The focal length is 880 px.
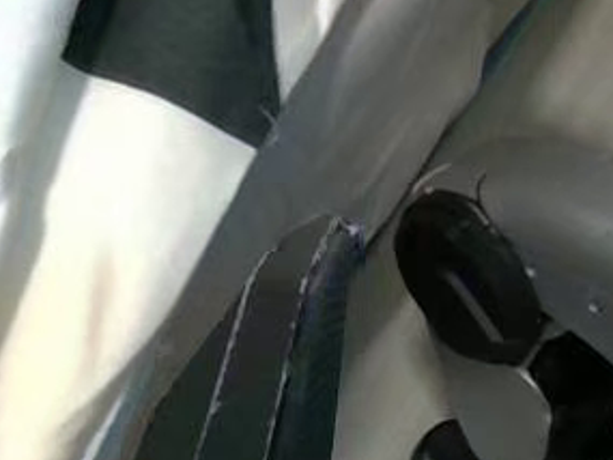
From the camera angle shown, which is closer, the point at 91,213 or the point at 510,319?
the point at 91,213

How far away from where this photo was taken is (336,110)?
32.0 cm

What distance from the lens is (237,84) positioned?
0.238 meters

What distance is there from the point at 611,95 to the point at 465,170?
0.567m

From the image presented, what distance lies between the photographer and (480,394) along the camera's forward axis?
0.440 m

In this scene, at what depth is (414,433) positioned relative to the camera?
71.6 centimetres

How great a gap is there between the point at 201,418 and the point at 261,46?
0.586 feet

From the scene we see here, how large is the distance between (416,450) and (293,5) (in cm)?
47.0

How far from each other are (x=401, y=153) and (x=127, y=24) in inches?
9.00

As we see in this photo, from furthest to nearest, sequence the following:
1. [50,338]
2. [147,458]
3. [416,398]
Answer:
[416,398], [50,338], [147,458]

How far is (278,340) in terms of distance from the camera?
0.085 metres

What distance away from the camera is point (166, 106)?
230 millimetres

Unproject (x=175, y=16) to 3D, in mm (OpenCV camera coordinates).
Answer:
(-34, -56, 236)

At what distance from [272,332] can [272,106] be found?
0.536 ft

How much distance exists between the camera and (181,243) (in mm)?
224

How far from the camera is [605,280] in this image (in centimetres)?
32.8

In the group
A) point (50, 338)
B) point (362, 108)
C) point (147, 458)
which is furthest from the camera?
point (362, 108)

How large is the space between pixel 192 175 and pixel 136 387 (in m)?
0.053

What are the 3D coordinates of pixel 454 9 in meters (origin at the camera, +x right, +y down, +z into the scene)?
(0.067, -0.099, 0.385)

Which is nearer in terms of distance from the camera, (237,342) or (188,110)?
(237,342)

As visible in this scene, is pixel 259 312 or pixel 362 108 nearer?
pixel 259 312

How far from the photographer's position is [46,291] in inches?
8.36

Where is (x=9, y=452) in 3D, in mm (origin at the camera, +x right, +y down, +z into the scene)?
(-60, 46, 199)
